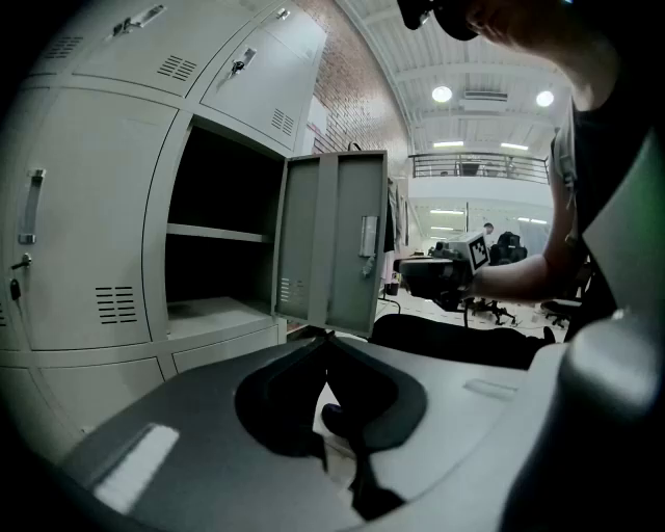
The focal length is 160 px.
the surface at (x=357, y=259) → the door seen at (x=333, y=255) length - 5.7 centimeters
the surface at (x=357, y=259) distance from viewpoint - 34.4 centimeters
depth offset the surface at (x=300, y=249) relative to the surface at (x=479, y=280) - 13.4 centimeters
